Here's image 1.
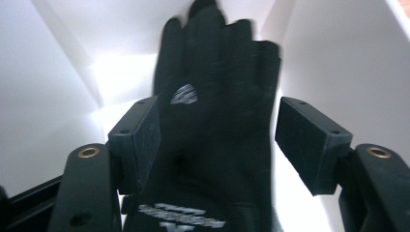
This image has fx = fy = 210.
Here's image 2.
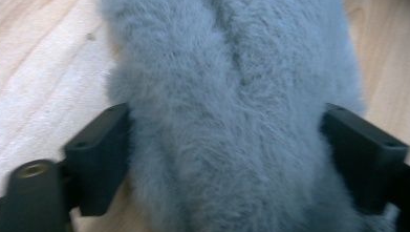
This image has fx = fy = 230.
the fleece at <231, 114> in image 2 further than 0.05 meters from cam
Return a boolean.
True
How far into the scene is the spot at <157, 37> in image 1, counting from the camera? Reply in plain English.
Somewhere near 0.246 meters.
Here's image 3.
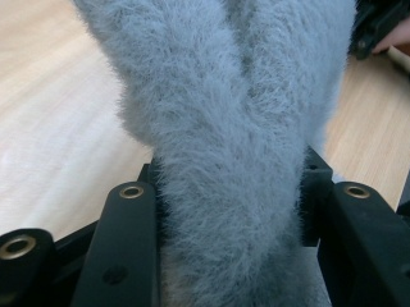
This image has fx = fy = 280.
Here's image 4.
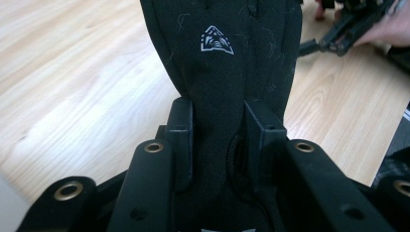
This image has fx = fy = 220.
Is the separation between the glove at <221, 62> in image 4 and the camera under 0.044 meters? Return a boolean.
False
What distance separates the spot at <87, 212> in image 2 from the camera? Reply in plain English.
It's 0.066 meters away.
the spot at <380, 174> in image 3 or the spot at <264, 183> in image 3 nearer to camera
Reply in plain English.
The nearer one is the spot at <264, 183> in image 3.
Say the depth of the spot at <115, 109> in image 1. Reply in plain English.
Somewhere near 0.234 meters.
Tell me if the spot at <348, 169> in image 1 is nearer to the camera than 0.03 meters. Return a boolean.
False
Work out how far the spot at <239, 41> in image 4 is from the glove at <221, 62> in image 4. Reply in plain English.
I'd say 0.019 meters.
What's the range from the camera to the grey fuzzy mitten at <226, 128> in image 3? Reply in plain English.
0.075 meters from the camera.
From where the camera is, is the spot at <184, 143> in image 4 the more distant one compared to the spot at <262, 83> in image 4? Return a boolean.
False
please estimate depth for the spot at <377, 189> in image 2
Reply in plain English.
Estimated at 0.068 meters.
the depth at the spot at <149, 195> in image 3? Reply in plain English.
About 0.076 meters.
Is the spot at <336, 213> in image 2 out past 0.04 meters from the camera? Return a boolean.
True
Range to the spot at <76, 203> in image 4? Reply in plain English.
Around 0.054 meters.
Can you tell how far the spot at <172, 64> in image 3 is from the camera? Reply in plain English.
It's about 0.074 meters away.
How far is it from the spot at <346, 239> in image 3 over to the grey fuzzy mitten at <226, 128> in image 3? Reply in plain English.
Estimated: 0.040 meters.
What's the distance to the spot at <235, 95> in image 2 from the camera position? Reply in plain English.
Its depth is about 0.083 meters.
